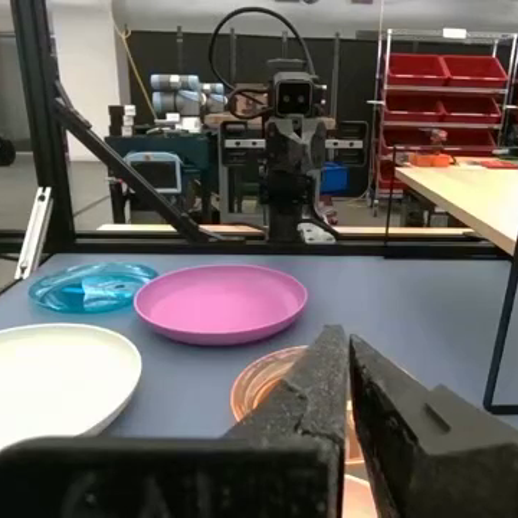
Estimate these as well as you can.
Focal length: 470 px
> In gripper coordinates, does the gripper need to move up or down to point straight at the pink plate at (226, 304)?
down
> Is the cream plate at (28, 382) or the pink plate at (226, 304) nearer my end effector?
cream plate
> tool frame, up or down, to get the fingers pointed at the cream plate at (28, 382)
down
